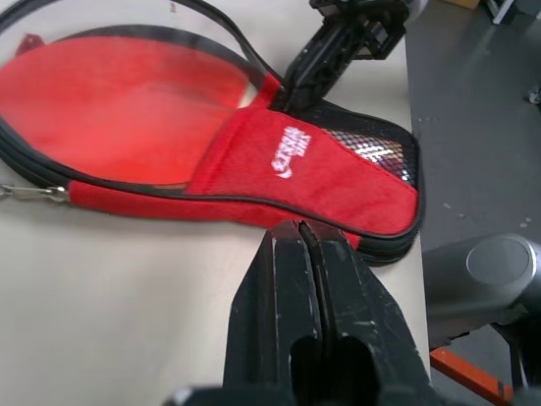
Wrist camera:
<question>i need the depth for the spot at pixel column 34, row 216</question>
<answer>18.2 centimeters</answer>
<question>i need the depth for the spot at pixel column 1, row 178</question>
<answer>19.0 centimeters</answer>
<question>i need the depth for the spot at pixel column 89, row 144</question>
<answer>20.5 centimeters</answer>
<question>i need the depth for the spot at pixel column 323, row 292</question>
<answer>6.7 centimeters</answer>
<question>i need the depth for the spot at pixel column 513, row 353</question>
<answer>38.3 centimeters</answer>
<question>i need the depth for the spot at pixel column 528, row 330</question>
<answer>36.5 centimeters</answer>
